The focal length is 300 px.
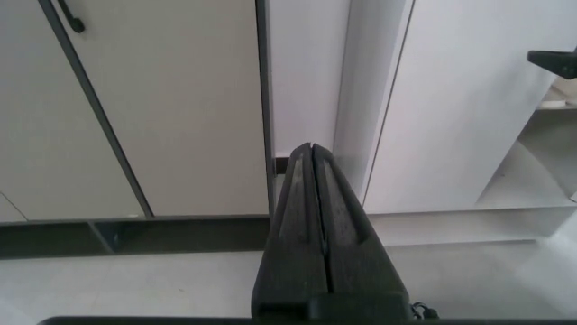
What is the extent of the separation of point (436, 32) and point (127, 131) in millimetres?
437

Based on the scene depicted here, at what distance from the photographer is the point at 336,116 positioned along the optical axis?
71.4 centimetres

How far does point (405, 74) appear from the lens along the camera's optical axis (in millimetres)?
384

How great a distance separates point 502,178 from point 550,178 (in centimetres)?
10.2

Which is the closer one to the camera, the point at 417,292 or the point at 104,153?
the point at 104,153

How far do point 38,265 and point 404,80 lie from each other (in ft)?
2.617

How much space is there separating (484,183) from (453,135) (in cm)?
15.3

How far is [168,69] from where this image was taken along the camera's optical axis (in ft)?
1.217

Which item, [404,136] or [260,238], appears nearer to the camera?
[404,136]

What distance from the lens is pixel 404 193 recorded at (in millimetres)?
542

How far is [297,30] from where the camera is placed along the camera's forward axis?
1.904 feet

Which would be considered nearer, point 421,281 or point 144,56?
point 144,56

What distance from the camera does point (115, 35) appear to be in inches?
13.50

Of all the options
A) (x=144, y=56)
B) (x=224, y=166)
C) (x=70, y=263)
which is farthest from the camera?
(x=70, y=263)

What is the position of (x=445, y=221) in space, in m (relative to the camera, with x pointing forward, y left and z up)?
(0.674, -0.363, -0.125)

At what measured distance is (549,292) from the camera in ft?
1.964

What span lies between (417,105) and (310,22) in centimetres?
28.6

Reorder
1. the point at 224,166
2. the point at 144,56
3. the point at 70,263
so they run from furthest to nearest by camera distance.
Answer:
the point at 70,263
the point at 224,166
the point at 144,56

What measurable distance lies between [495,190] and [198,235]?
2.121ft

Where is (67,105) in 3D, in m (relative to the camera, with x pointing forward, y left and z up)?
(0.399, 0.304, 0.085)

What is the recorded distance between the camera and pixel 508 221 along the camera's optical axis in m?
0.677

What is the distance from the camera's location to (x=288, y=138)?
75.2 centimetres

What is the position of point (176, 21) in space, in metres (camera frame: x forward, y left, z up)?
(0.336, 0.129, 0.168)
